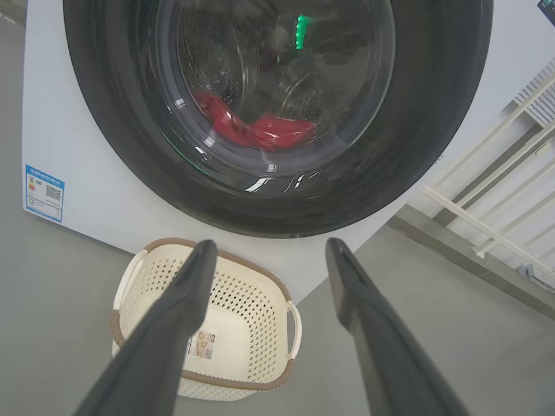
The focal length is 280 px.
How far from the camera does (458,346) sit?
1.04 m

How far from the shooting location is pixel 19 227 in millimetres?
531

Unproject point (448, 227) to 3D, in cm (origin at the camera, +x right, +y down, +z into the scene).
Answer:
(113.4, 13.2, 187.1)

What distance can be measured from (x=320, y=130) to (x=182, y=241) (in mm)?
321

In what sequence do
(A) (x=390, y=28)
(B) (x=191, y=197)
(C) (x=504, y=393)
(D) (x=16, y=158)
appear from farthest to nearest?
1. (C) (x=504, y=393)
2. (D) (x=16, y=158)
3. (B) (x=191, y=197)
4. (A) (x=390, y=28)

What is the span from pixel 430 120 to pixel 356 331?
37.2 cm

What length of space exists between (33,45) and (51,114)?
0.311 ft

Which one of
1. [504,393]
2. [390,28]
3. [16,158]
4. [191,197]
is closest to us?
[390,28]

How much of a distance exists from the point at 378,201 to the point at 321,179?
91 millimetres

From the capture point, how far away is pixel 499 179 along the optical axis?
156.8 centimetres

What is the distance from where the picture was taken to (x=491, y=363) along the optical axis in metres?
1.08

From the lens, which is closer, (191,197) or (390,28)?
(390,28)

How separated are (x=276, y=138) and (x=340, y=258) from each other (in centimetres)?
43.5

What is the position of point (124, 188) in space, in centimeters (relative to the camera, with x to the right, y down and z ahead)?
(-27.2, -3.4, 49.3)

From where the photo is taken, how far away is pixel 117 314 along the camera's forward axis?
36.7 centimetres

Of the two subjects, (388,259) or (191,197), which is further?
(388,259)

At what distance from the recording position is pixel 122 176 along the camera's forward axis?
1.571ft

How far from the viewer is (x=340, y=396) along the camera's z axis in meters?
0.63

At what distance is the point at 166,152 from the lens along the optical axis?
416mm

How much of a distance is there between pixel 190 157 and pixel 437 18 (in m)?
0.35

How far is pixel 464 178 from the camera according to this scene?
5.214ft

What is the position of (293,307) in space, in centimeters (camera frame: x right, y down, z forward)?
(3.1, 19.4, 53.8)
